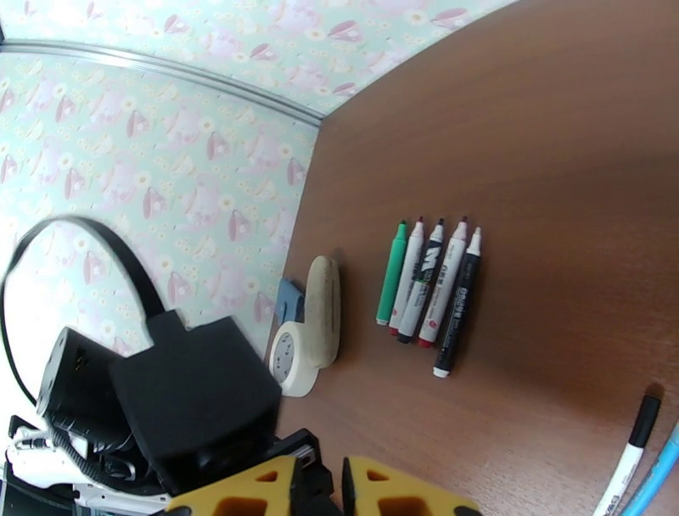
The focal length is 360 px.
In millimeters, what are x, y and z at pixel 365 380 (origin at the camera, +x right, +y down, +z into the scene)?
(41, 113, 416)

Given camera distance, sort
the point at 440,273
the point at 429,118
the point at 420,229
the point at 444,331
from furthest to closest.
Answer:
the point at 429,118 > the point at 420,229 > the point at 440,273 > the point at 444,331

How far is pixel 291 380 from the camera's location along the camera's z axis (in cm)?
50.7

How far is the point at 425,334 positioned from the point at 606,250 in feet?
0.610

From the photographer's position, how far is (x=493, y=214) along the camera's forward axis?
0.986 ft

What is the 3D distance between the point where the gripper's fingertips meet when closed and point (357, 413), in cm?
34.1

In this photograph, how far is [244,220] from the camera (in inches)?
29.81

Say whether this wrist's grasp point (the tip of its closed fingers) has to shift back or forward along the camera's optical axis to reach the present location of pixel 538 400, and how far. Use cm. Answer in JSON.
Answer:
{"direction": "forward", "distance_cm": 13.1}

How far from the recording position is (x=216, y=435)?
0.253 feet

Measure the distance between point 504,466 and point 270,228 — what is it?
0.674 metres

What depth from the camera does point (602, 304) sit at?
0.630ft

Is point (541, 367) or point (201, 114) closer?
point (541, 367)

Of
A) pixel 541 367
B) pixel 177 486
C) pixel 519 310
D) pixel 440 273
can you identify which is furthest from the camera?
pixel 440 273

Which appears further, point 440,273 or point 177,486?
point 440,273

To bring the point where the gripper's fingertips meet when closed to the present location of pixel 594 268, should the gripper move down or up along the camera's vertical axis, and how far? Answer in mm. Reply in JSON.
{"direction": "up", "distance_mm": 61}

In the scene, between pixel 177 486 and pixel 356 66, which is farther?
pixel 356 66

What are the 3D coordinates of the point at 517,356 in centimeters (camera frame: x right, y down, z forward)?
(14.7, 5.6, 24.9)

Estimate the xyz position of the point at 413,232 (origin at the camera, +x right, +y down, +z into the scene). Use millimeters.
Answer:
(90, -56, 378)

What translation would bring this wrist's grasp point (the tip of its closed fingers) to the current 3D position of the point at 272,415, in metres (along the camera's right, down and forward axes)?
(-0.018, -0.014, 0.002)

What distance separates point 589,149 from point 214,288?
2.314 feet

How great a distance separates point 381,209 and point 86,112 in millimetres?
675

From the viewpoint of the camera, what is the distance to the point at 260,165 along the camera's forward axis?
30.13 inches

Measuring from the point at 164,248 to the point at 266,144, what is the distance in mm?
327

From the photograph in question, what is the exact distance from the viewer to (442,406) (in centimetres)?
30.4

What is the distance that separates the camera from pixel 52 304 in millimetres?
568

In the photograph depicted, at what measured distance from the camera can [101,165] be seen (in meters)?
0.603
